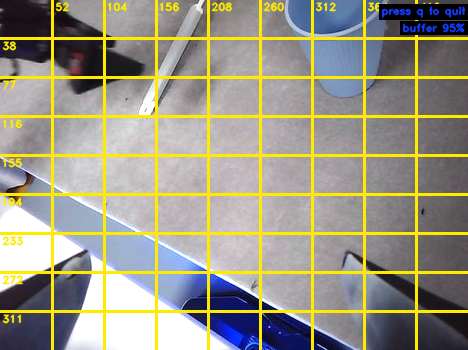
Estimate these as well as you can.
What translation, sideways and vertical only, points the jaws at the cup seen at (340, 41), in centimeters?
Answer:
9.5 cm right and 7.9 cm up
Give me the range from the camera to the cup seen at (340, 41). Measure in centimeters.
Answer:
approx. 28.0 cm
